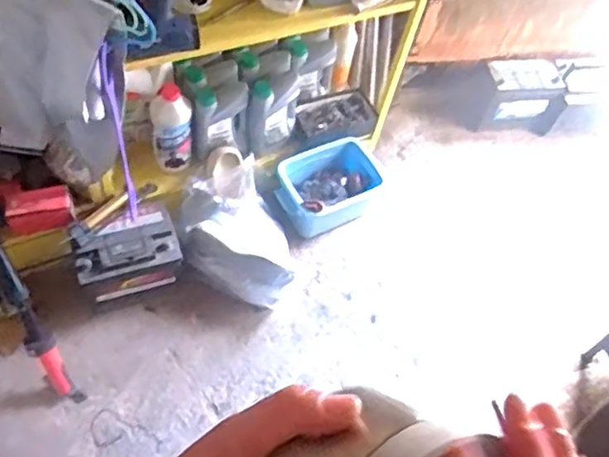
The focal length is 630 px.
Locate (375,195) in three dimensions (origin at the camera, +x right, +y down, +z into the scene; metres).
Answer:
(0.206, -0.095, 1.832)

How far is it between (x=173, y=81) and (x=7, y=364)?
0.783 meters

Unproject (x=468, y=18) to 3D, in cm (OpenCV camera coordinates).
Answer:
(46.2, -59.0, 177.1)

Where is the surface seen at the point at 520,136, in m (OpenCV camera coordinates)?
(0.680, -0.290, 1.979)

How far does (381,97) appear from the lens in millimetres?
1812

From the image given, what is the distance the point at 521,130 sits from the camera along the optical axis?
199.0cm

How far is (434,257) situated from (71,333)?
3.258 feet

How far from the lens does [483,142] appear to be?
1.976 m

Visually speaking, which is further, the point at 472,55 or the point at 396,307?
the point at 472,55

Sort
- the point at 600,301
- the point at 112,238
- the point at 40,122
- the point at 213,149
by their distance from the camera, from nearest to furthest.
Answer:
1. the point at 40,122
2. the point at 112,238
3. the point at 213,149
4. the point at 600,301

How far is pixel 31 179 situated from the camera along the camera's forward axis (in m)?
1.484

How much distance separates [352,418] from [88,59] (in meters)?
0.857

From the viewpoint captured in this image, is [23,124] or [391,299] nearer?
[23,124]

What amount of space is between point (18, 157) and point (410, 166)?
110.0 centimetres

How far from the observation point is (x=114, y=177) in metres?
1.486

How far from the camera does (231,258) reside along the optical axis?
157.2 centimetres

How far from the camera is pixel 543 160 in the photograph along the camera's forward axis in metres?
1.981

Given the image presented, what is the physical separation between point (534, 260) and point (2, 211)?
1438 millimetres

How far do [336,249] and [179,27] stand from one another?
762 mm

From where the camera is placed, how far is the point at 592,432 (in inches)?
60.04

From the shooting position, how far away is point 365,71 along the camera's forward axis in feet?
5.987

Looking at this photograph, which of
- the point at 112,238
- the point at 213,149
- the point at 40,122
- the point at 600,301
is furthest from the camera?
the point at 600,301

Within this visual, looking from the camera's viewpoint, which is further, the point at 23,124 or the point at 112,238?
the point at 112,238
